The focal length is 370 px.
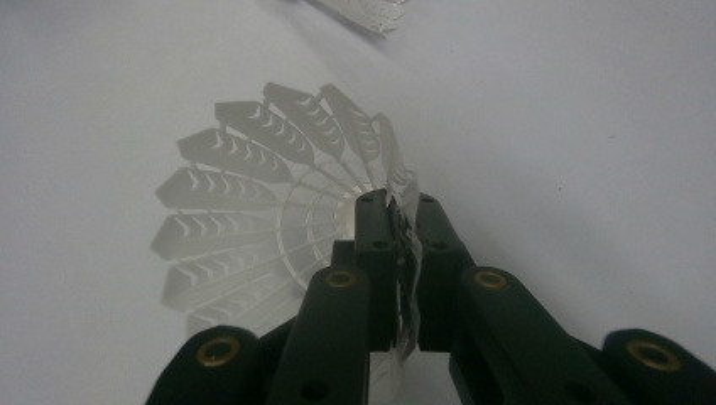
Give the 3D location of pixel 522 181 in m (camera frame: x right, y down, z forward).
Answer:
(0.070, -0.009, 0.156)

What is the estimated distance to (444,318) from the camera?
79 mm

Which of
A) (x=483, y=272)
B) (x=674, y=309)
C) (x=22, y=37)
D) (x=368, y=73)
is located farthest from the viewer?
(x=22, y=37)

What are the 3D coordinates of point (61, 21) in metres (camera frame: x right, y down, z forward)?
(-0.166, -0.101, 0.204)

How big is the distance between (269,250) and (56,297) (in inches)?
3.41

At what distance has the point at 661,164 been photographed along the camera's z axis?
0.156 meters

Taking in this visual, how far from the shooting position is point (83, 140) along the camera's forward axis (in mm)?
173

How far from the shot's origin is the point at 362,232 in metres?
0.090

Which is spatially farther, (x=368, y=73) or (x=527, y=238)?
(x=368, y=73)

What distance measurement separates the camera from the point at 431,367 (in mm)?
123

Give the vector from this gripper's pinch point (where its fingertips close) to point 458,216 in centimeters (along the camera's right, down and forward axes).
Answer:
(3.3, 0.0, 3.9)

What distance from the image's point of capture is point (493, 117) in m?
0.168

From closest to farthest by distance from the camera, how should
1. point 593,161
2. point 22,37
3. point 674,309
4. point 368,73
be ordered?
point 674,309, point 593,161, point 368,73, point 22,37

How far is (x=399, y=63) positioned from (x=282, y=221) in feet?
0.319

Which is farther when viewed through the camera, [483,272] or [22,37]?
[22,37]

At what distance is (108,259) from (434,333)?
13.9 centimetres

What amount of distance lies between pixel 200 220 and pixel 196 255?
14 millimetres

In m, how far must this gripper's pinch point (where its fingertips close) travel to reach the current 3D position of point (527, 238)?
0.069

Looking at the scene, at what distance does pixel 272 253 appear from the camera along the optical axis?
0.147 meters

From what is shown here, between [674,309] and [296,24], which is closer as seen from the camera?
[674,309]

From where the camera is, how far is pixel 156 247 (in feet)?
0.476

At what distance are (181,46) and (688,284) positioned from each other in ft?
0.823

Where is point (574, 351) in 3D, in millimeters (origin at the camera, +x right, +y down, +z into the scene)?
(32, 22, 54)

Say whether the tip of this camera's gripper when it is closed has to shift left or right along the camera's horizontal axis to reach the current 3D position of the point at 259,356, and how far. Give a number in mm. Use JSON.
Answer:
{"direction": "left", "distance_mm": 25}

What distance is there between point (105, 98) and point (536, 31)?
0.720 ft

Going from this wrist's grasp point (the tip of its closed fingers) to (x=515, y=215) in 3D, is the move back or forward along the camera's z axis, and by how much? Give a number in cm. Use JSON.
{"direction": "forward", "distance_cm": 3.8}

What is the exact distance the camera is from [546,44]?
0.182 metres
